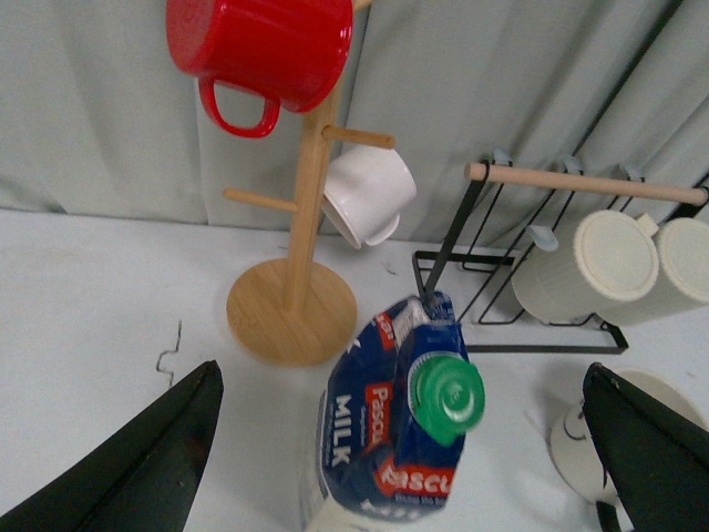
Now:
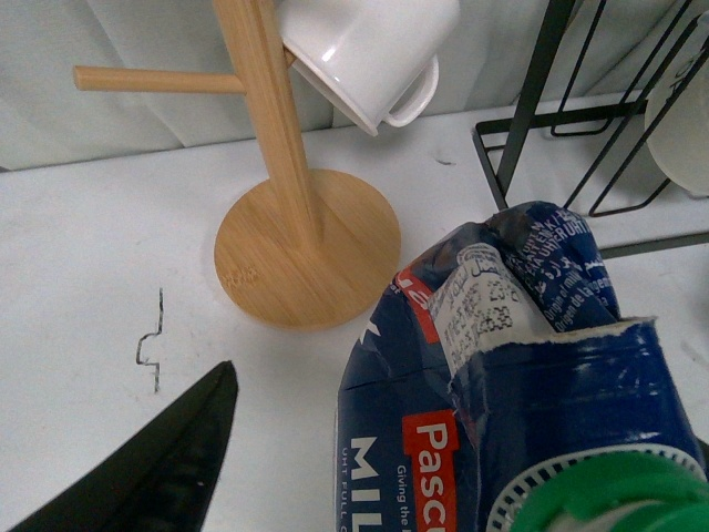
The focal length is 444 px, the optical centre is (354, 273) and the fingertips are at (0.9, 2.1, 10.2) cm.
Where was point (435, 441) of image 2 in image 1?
[381, 396]
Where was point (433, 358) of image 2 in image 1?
[386, 356]
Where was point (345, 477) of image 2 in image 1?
[331, 417]
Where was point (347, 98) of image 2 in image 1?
[350, 226]
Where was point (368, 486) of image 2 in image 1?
[344, 418]
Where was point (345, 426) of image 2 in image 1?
[333, 393]
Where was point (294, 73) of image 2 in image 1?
[320, 204]
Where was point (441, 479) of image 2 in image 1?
[383, 411]
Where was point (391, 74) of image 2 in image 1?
[375, 218]
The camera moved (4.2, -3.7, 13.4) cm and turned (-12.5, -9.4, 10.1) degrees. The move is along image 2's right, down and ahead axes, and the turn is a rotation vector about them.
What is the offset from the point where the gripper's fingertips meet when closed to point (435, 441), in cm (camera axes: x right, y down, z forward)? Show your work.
In image 1: (381, 396)
Lens distortion: small
Corrected for the turn = (381, 396) rotated by (12.5, 9.4, -10.1) degrees = (466, 285)
Disparity in y = 285 − 441 = -156 px
Pixels from centre = 285 − 273 = 12 px
Depth = (focal length × move down − pixels from centre × move ahead) / disparity = (444 × (-3.7) − 12 × 13.4) / (-156) = (-1642.8 − 160.8) / (-156) = -1803.6 / (-156) = 11.6 cm
Right of the camera = (x − centre x) × depth / focal length = (435 − 354) × 11.6 / 444 = 2.1 cm
Down from the camera = (y − centre y) × depth / focal length = (441 − 273) × 11.6 / 444 = 4.4 cm
Offset = (right, down, depth) − fingertips = (2.1, 4.4, 11.6) − (0.9, 2.1, 10.2) = (1.2, 2.3, 1.4) cm
Is that point where the fingertips would close? no
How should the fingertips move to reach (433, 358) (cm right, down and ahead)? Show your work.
In image 1: (386, 356)
Lens distortion: small
Corrected for the turn = (386, 356) rotated by (12.5, 9.4, -10.1) degrees = (465, 246)
Disparity in y = 246 − 358 = -112 px
Pixels from centre = 246 − 273 = -27 px
Depth = (focal length × move down − pixels from centre × move ahead) / disparity = (444 × (-3.7) − (-27) × 13.4) / (-112) = (-1642.8 − (-361.8)) / (-112) = -1281 / (-112) = 11.4 cm
Right of the camera = (x − centre x) × depth / focal length = (433 − 354) × 11.4 / 444 = 2.0 cm
Down from the camera = (y − centre y) × depth / focal length = (358 − 273) × 11.4 / 444 = 2.2 cm
Offset = (right, down, depth) − fingertips = (2.0, 2.2, 11.4) − (0.9, 2.1, 10.2) = (1.1, 0.1, 1.2) cm
Is that point where the fingertips would close? maybe
